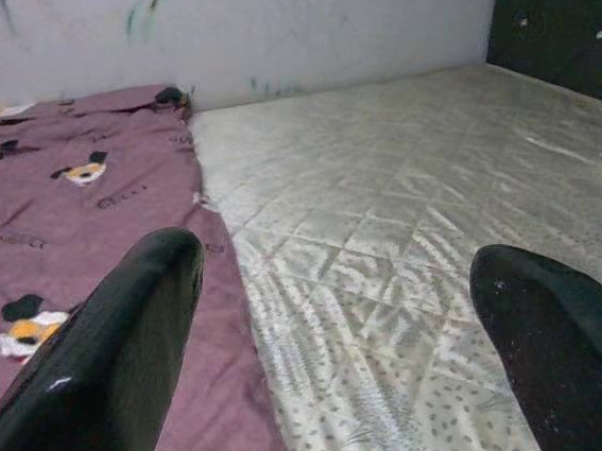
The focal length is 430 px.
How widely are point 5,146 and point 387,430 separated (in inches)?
40.85

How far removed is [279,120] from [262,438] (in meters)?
0.914

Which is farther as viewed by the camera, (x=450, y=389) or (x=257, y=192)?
(x=257, y=192)

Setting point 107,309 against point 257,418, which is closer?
point 107,309

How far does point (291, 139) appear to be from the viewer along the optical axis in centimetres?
106.9

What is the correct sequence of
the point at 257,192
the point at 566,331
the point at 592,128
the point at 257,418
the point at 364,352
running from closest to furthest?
the point at 566,331 → the point at 257,418 → the point at 364,352 → the point at 257,192 → the point at 592,128

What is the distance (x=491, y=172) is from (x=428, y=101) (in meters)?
0.437

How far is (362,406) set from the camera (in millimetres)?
470

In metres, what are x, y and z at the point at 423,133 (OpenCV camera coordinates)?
(0.302, -0.229, 1.053)

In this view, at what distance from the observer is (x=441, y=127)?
42.45 inches

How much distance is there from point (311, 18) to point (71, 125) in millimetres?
731

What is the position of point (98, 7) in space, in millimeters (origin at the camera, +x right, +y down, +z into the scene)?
(-513, -551, 1091)

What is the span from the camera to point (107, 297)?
0.231 feet

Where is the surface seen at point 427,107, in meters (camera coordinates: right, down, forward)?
(0.354, -0.332, 1.194)

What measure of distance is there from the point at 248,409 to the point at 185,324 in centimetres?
38.2

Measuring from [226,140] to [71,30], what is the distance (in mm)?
483

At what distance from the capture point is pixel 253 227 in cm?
76.4

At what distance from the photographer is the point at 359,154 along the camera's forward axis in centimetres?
97.8

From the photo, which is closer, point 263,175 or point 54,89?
point 263,175

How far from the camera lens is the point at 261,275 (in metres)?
0.660

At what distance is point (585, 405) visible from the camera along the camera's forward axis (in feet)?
0.208

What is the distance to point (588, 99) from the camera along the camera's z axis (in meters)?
1.168

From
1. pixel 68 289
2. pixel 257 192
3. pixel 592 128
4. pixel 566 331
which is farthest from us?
pixel 592 128
